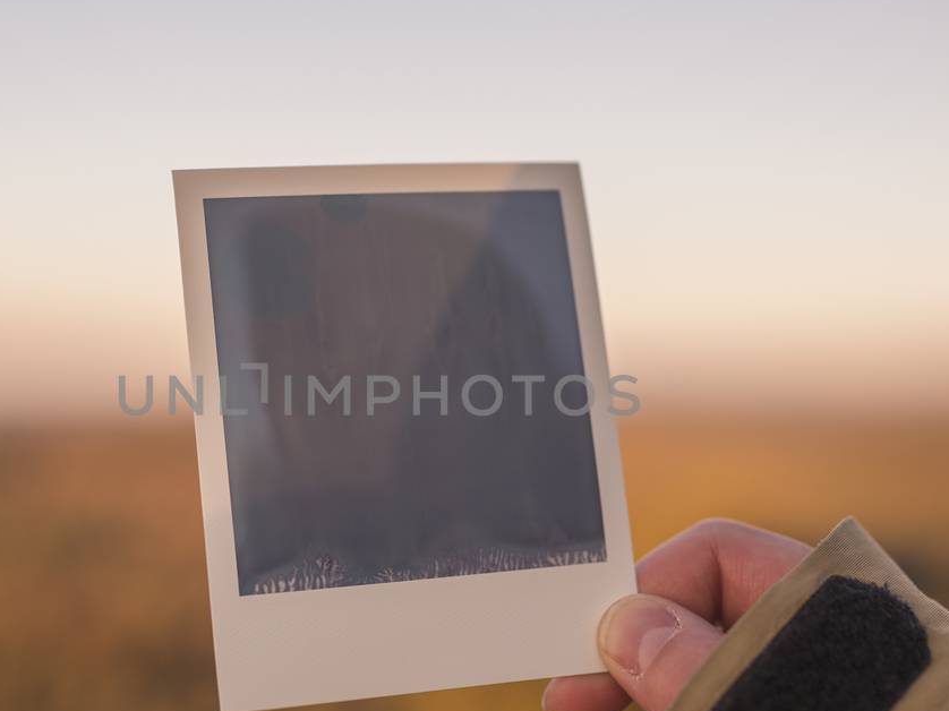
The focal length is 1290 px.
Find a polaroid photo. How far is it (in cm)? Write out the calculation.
Position in the image: (398, 429)
Opposite edges: (370, 169), (425, 691)
Apparent span = sqrt((425 - 370)^2 + (691 - 169)^2) = 525 px
Physical span ≈ 11.0 cm
Depth = focal length * physical span / apparent span = 1290 * 11.0 / 525 = 27.0 cm
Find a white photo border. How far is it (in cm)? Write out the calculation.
Position in the image: (408, 609)
Opposite edges: (370, 169), (419, 691)
Apparent span = sqrt((419 - 370)^2 + (691 - 169)^2) = 524 px
Physical span ≈ 10.7 cm
Depth = focal length * physical span / apparent span = 1290 * 10.7 / 524 = 26.3 cm
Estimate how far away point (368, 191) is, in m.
0.277
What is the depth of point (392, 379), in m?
0.273
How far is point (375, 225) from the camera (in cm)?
27.7
